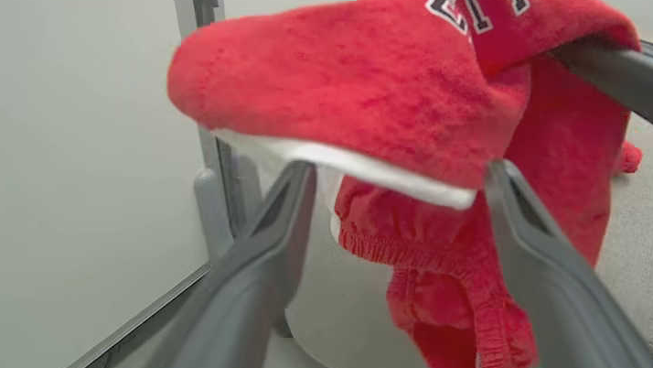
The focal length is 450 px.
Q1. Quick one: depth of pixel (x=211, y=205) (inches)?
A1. Looking through the camera, pixel (x=211, y=205) is about 29.2 in away.

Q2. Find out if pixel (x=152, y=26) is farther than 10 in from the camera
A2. Yes.

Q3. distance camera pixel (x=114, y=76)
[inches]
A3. From the viewpoint of this photo, pixel (x=114, y=76) is 21.9 in away.

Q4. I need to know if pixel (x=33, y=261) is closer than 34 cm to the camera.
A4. No.

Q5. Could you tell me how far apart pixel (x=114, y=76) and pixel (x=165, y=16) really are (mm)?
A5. The distance of pixel (x=114, y=76) from pixel (x=165, y=16) is about 94 mm.

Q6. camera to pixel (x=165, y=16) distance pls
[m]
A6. Pixel (x=165, y=16) appears at a camera distance of 0.575 m.

